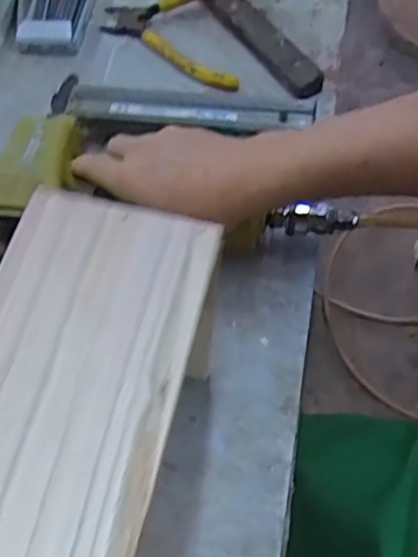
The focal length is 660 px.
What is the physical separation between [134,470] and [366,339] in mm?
992

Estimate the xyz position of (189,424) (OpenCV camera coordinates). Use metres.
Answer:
(-0.013, 0.097, 0.427)

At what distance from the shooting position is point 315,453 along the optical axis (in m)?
0.497

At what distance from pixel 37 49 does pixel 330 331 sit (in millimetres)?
738

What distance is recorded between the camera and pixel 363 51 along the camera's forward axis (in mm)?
1523

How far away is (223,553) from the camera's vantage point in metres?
0.375

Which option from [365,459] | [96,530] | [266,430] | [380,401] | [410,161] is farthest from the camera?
[380,401]

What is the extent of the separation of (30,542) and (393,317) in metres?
1.041

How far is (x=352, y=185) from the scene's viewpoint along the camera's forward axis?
39.1 centimetres

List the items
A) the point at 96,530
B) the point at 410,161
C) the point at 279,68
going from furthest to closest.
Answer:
the point at 279,68, the point at 410,161, the point at 96,530

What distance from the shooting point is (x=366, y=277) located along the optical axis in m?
1.173

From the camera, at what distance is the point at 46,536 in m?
0.224

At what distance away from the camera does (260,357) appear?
0.443 m

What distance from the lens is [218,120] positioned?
1.714 feet

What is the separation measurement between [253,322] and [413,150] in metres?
0.158

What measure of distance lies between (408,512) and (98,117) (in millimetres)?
373

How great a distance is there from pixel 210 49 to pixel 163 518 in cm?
39.7

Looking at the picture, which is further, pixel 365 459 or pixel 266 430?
pixel 365 459

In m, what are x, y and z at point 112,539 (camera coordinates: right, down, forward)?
(-0.034, 0.092, 0.225)

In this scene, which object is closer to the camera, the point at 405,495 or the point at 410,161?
the point at 410,161

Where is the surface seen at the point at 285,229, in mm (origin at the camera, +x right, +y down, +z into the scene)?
(55, -34, 476)

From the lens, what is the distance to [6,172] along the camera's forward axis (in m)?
0.479

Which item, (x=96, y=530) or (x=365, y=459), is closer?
(x=96, y=530)
